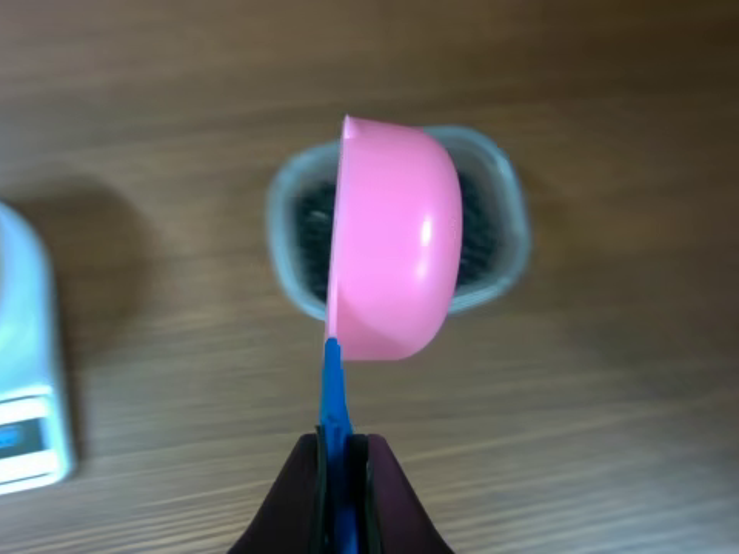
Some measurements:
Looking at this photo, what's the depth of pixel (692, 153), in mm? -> About 430 mm from the camera.
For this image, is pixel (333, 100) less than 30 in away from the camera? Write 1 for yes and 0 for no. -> 1
